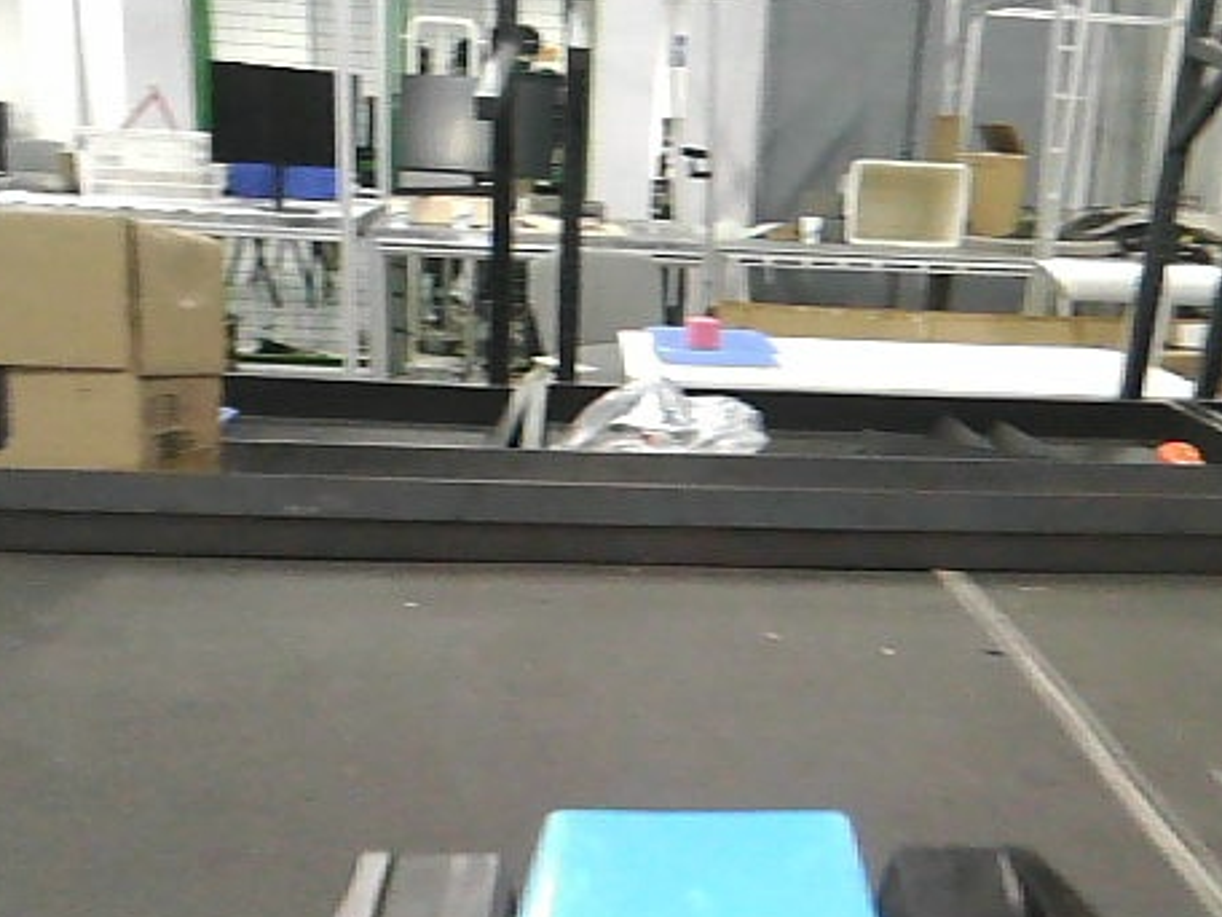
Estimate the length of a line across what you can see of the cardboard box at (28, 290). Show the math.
Actual span ≈ 12.3 cm
Edge pixels: (25, 365), (33, 213)
Span in the image = sqrt((33 - 25)^2 + (365 - 213)^2) = 152 px
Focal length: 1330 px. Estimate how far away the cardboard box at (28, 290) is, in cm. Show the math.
Distance = focal length * actual span / span in the image = 1330 * 12.3 / 152 = 107.6 cm
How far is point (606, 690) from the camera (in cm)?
93.5
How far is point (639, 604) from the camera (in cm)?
109.5
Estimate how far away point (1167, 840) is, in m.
0.78
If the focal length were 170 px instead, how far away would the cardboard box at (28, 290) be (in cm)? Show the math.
Distance = focal length * actual span / span in the image = 170 * 12.3 / 152 = 13.8 cm
